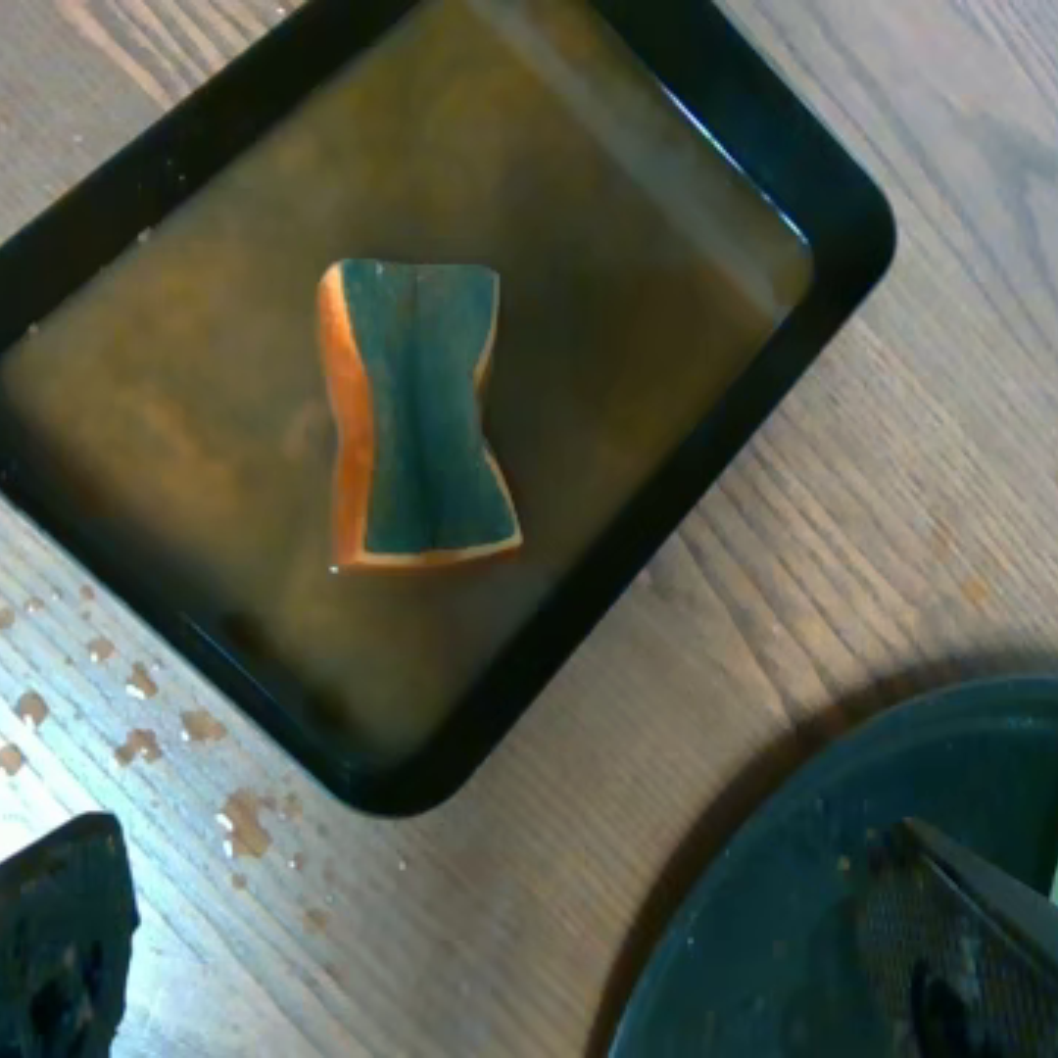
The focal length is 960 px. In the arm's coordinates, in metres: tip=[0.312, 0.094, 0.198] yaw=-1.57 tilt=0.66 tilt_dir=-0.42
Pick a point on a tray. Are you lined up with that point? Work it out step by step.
Tray: at (836, 883)
Going straight down, the gripper lands at: (290, 731)
Offset right in the image ~ 0.191 m
Offset up in the image ~ -0.055 m
Image right, in the arm's axes = (cos(yaw), sin(yaw)) = (cos(-1.57), sin(-1.57)) = (0.001, -1.000)
Image up, in the arm's axes = (-sin(yaw), cos(yaw)) = (1.000, 0.001)
Move = offset right * image right + offset up * image up = 0.191 * (0.001, -1.000) + (-0.055) * (1.000, 0.001) = (-0.055, -0.191) m
Target = tip + move = (0.312, 0.094) + (-0.055, -0.191) = (0.257, -0.097) m
Distance to move = sqrt((-0.055)**2 + (-0.191)**2) = 0.199 m
Lined up (within 0.02 m)? 0.199 >= 0.02, so no
